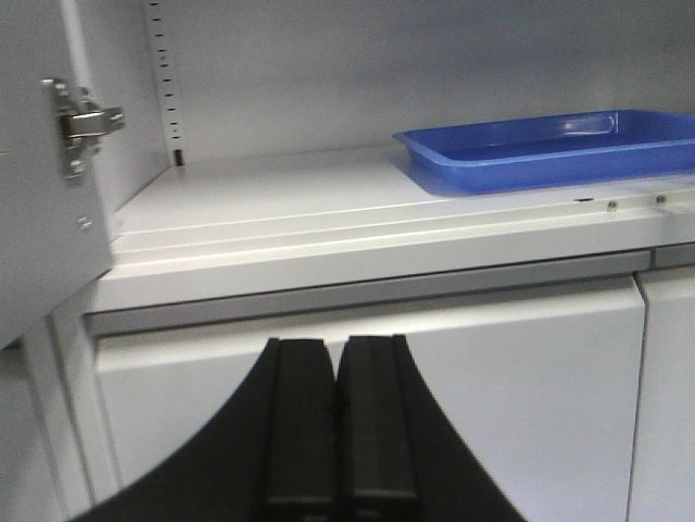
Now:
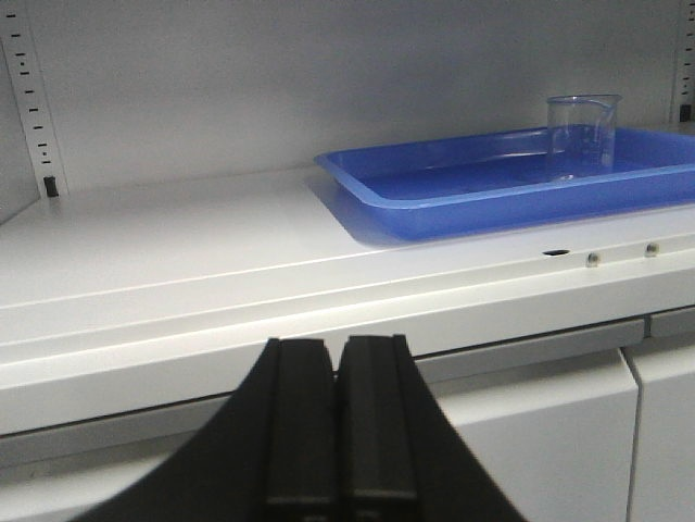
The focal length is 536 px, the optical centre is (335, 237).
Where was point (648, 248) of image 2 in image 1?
[658, 199]
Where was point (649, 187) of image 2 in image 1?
[670, 155]
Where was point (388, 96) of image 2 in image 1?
[458, 83]
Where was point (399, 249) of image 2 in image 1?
[460, 198]
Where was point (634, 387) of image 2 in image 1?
[642, 305]
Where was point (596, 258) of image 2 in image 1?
[615, 204]
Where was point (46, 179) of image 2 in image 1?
[175, 152]
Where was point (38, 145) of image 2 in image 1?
[171, 123]
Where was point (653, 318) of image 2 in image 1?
[657, 250]
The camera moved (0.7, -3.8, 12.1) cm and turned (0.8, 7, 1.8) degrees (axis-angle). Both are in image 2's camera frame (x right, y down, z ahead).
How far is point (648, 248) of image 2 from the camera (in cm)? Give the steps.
Same point in image 1: (658, 199)
Lens distortion: small
Corrected for the turn = (658, 199) rotated by (-0.8, -7, -1.8) degrees = (573, 200)
Shift in x = 573 - 648 = -75 px
Pixels from centre = 573 - 335 = 238 px
Depth = (focal length * move right - pixels from centre * move ahead) / shift = (536 * 0.7 - 238 * 12.1) / (-75) = (375.2 - 2879.8) / (-75) = -2504.6 / (-75) = 33.4 cm
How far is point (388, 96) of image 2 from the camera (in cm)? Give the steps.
Same point in image 1: (458, 83)
Lens distortion: small
Corrected for the turn = (458, 83) rotated by (-0.8, -7, -1.8) degrees = (386, 91)
Shift in y = 91 - 96 = -5 px, too small to triangulate
Estimated depth ≈ 69.2 cm
